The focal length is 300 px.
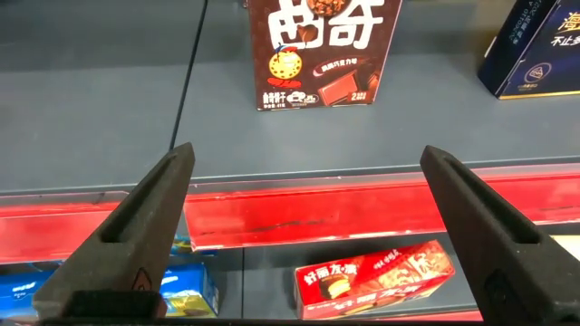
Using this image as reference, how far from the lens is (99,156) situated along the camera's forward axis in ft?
0.64

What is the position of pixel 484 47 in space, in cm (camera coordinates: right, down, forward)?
(18.3, -10.8, 27.5)

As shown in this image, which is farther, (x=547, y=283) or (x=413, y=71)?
(x=413, y=71)

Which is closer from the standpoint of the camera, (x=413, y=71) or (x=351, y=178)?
(x=351, y=178)

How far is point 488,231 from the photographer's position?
82mm

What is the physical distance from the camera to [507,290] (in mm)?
74

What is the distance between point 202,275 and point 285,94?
340 mm

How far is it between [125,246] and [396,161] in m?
0.16

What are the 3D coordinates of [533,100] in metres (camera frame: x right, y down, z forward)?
(0.189, -0.049, 0.227)

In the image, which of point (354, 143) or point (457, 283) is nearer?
point (354, 143)

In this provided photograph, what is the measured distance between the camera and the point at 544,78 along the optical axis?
0.706 feet

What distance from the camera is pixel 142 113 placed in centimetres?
22.0

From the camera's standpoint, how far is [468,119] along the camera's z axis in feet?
0.70

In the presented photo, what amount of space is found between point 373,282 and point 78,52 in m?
0.46

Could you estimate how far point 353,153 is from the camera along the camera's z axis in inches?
7.64

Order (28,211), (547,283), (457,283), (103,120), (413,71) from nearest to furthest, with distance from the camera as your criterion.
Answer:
1. (547,283)
2. (28,211)
3. (103,120)
4. (413,71)
5. (457,283)

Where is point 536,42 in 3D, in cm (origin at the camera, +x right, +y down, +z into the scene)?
(16.3, -8.0, 19.4)

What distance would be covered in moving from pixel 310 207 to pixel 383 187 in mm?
47

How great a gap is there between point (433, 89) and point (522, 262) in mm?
195

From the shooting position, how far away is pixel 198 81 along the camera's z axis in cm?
24.3

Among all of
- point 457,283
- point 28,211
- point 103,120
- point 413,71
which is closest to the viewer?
point 28,211

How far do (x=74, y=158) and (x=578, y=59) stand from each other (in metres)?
0.35

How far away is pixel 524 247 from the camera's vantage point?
7.4 cm
